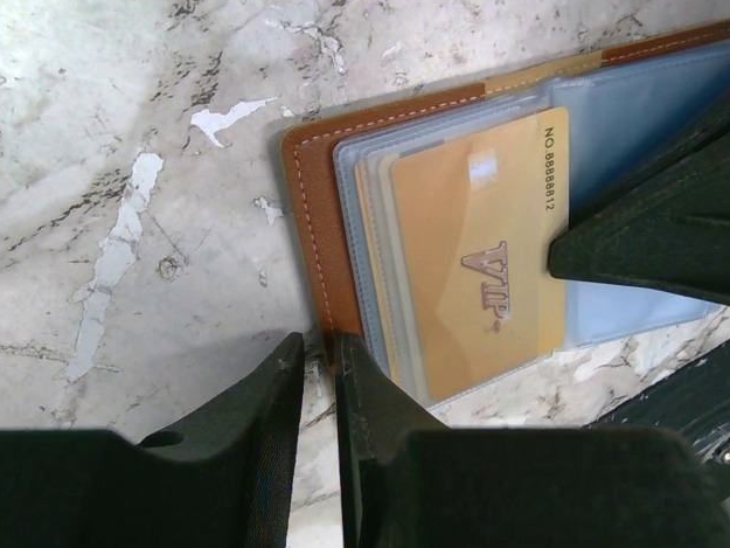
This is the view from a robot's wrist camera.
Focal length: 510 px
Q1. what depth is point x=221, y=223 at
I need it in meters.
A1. about 0.130 m

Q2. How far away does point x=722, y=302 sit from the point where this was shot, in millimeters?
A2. about 144 mm

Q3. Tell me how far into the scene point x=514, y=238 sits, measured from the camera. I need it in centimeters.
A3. about 15.4 cm

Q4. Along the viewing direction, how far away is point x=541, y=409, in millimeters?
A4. about 210 mm

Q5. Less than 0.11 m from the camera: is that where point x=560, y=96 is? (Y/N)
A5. N

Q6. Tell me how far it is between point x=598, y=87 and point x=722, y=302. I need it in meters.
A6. about 0.069 m

